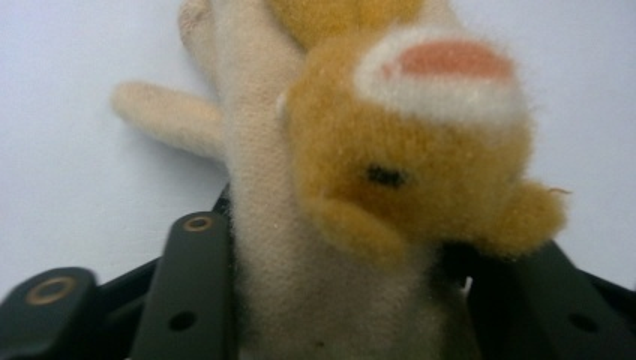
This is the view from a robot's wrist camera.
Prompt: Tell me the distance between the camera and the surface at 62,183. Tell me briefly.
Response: The surface at 62,183 is at a depth of 11.1 cm.

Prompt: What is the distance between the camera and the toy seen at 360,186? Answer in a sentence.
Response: The range from the camera to the toy seen at 360,186 is 6.3 cm.

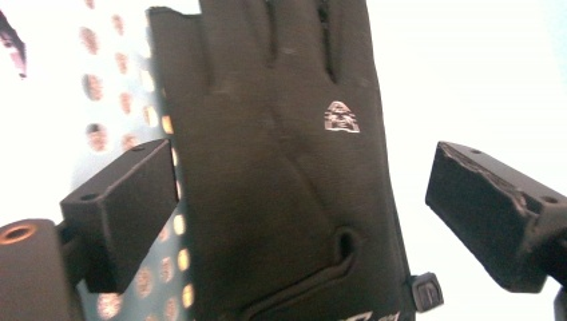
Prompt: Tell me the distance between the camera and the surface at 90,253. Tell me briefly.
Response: The surface at 90,253 is at a depth of 6.0 cm.

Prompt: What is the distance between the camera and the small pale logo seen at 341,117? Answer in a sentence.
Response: The range from the camera to the small pale logo seen at 341,117 is 11.5 cm.

